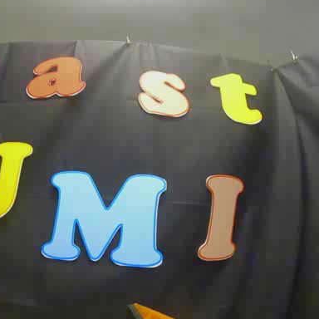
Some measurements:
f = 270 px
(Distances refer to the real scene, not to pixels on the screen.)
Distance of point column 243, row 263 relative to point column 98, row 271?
0.430 meters

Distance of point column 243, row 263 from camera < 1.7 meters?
Yes

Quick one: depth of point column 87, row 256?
0.655 meters

